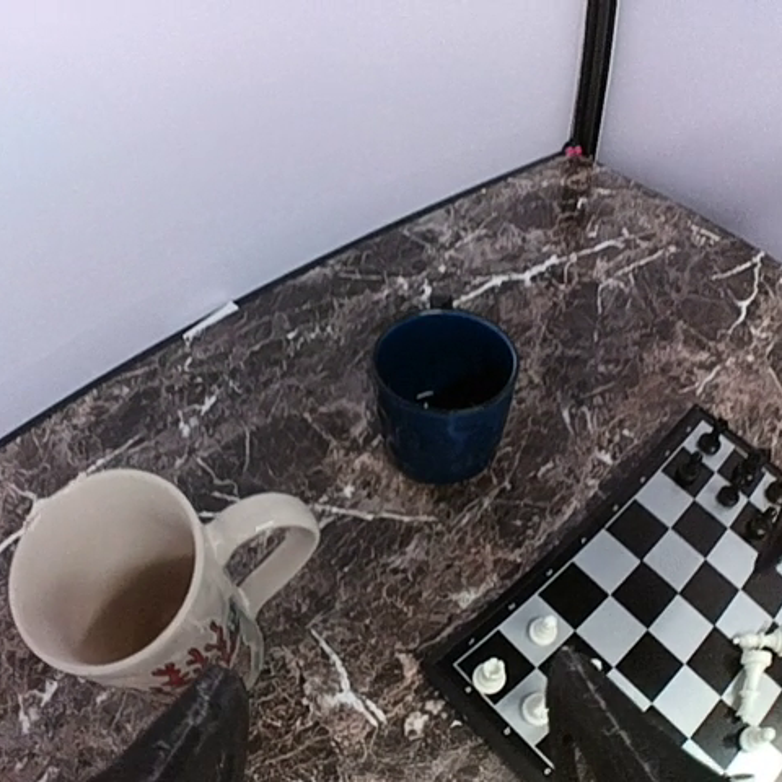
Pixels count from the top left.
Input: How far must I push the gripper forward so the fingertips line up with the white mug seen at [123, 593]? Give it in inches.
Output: 5.4 in from the fingertips.
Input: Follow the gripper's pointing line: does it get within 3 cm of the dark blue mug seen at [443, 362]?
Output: no
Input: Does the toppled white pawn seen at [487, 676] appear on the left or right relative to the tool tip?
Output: Right, I think.
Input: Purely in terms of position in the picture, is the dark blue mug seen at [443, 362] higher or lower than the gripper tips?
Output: The dark blue mug seen at [443, 362] is higher in the picture.
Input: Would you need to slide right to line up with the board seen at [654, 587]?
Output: yes
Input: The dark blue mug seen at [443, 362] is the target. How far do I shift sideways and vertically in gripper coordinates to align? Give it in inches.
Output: Aligning the claw with the dark blue mug seen at [443, 362] in the gripper frame takes 1.4 in to the right and 2.0 in down.
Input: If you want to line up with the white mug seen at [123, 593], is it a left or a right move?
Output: Should be left.
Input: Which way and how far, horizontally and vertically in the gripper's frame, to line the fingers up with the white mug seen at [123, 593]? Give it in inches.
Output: The in-plane displacement from the gripper axis to the white mug seen at [123, 593] amounts to 5.7 in to the left and 4.7 in down.
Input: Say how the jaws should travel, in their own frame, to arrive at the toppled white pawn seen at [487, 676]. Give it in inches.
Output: You'd move 2.0 in to the right, 6.2 in down and 4.7 in forward.
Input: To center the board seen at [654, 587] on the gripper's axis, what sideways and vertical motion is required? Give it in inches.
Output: To center the board seen at [654, 587] on the tool axis, the gripper moves 6.2 in to the right and 5.5 in down.
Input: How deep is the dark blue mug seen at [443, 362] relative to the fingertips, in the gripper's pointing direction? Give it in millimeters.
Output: It's 299 mm.
